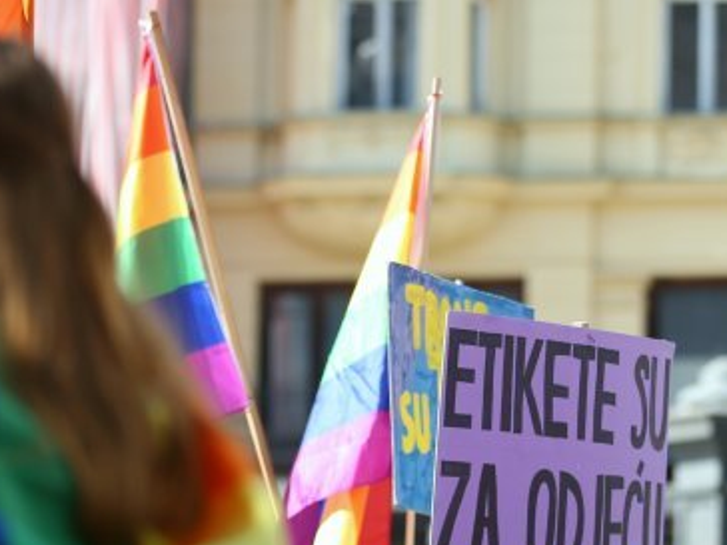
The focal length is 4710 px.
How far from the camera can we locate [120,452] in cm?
359

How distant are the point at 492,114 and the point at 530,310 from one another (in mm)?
32448

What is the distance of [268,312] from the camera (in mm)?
45688

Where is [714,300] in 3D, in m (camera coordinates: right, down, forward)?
(3.32, 0.26, 44.63)

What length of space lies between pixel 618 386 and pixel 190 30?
36185 mm

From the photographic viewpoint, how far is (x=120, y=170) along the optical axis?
131 ft

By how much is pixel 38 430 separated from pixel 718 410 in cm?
1952

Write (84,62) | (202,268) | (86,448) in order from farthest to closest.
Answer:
(84,62) → (202,268) → (86,448)

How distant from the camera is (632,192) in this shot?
44.8 m

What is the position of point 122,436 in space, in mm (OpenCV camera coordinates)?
(-184, 125, 3604)

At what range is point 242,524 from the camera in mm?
3761

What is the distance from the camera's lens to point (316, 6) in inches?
1773

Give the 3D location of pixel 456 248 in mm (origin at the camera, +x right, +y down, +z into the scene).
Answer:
(889, -229, 45141)

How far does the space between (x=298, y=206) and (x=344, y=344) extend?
30.8m

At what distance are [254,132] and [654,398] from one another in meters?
35.7

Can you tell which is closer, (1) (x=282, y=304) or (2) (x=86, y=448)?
(2) (x=86, y=448)

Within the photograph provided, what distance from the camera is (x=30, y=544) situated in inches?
141

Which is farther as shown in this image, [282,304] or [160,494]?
[282,304]

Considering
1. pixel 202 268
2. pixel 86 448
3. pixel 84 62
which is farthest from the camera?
pixel 84 62

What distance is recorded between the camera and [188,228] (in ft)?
47.0

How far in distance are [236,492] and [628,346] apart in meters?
6.11

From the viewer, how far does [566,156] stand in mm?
44938

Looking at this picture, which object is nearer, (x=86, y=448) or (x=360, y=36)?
(x=86, y=448)
